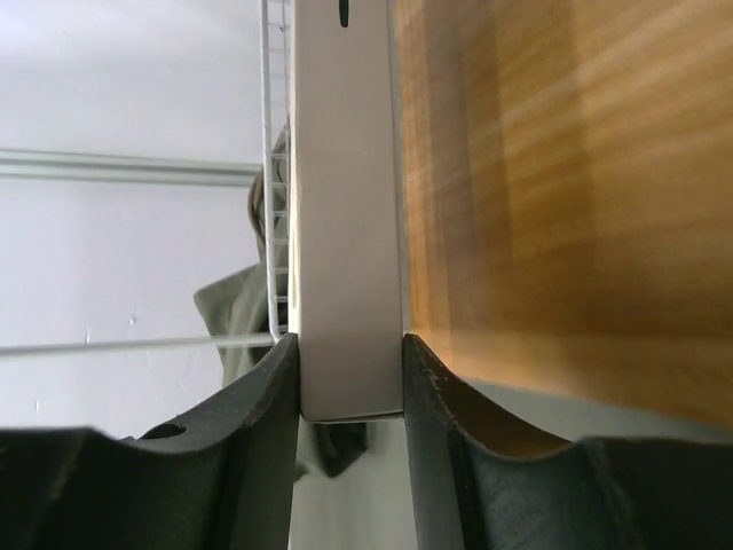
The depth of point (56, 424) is 0.592 m.
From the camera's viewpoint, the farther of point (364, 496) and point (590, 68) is point (364, 496).
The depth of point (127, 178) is 0.640 m.
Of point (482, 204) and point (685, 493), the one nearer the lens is point (685, 493).
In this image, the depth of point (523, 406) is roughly 0.166 m.
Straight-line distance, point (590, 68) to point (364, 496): 0.313 m.
